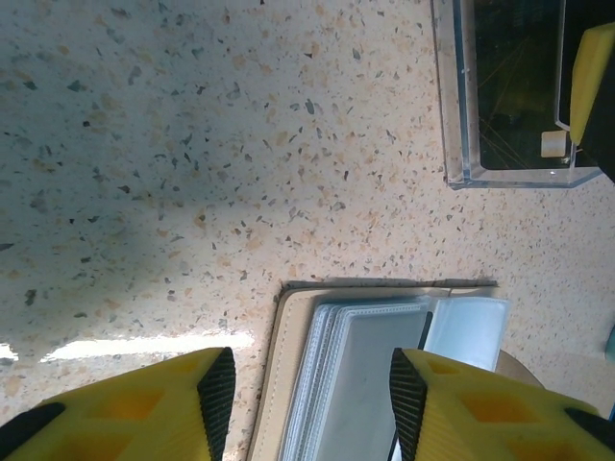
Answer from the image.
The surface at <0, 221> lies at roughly 8.7 cm from the camera.
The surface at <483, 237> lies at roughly 20.7 cm from the camera.
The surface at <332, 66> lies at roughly 12.7 cm from the camera.
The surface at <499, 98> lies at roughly 15.4 cm from the camera.
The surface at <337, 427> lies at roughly 15.8 cm from the camera.
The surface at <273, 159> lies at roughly 12.3 cm from the camera.
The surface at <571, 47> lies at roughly 12.9 cm from the camera.
